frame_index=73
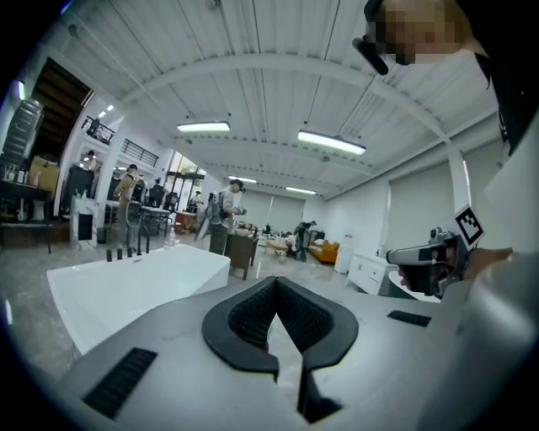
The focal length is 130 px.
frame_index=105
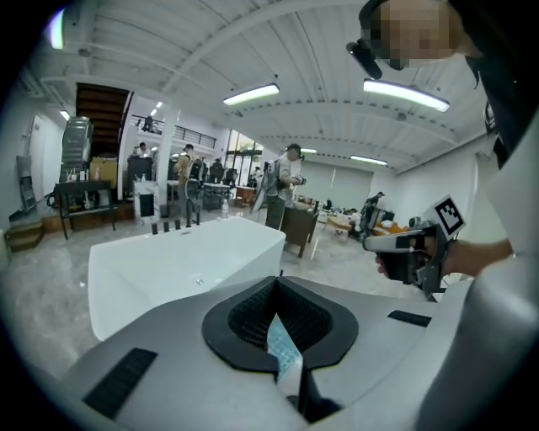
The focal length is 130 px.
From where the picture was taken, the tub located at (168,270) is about 51 centimeters away.
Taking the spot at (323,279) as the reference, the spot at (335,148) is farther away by 230 centimeters.
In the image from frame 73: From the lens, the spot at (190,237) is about 391 centimeters away.
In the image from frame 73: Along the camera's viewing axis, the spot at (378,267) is 169 centimeters out.
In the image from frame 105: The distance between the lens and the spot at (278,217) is 189 centimeters.
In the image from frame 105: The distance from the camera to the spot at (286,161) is 167 centimeters.
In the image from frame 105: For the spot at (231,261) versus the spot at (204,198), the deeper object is the spot at (204,198).
